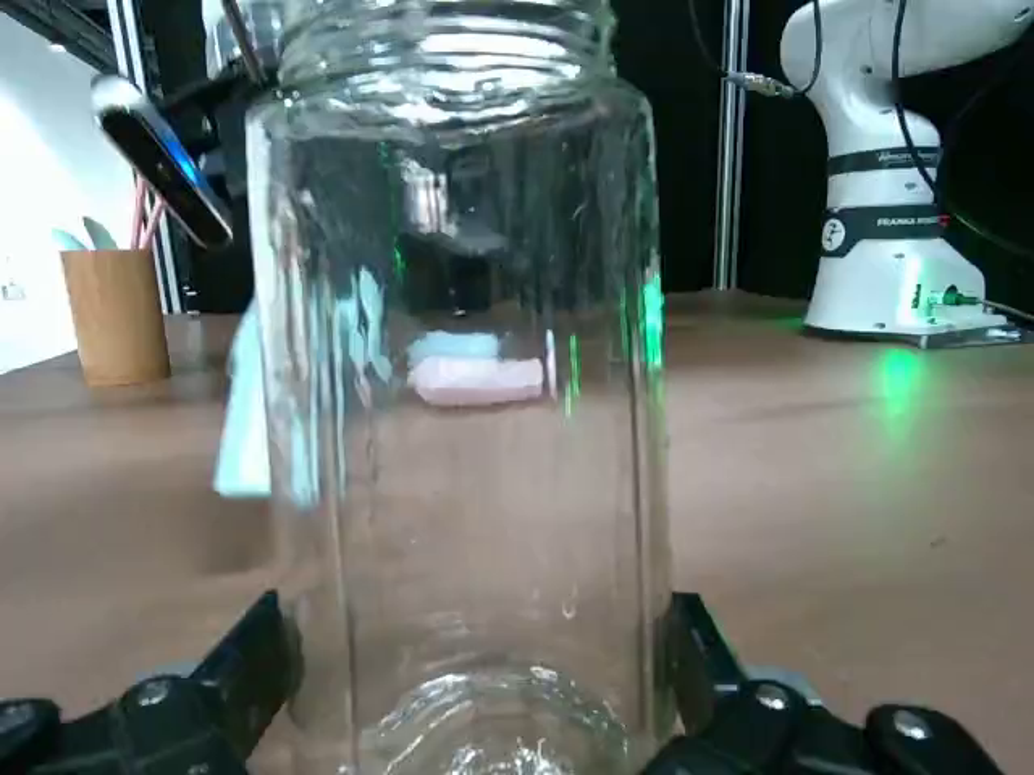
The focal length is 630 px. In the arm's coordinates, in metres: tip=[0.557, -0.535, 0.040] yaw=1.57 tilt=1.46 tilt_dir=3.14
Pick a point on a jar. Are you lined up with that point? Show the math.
Jar: pixel (461, 299)
Spot straight below the gripper: (497, 742)
Error right in the picture ≈ 0.002 m
Error up in the picture ≈ -0.026 m, after correcting for the viewing angle (in raw pixels, the point is above the landing spot)
Picture right, in the arm's axes = (cos(yaw), sin(yaw)) = (cos(1.57), sin(1.57)) = (0.001, 1.000)
Picture up, in the arm's axes = (-sin(yaw), cos(yaw)) = (-1.000, 0.001)
Move = error right · picture right + error up · picture up = 0.002 · (0.001, 1.000) + (-0.026) · (-1.000, 0.001) = (0.026, 0.002) m
Target = tip + move = (0.557, -0.535) + (0.026, 0.002) = (0.583, -0.533) m
Length of the move = √(0.026² + 0.002²) = 0.026 m
Lined up (within 0.02 m)? 0.026 ≥ 0.02, so no
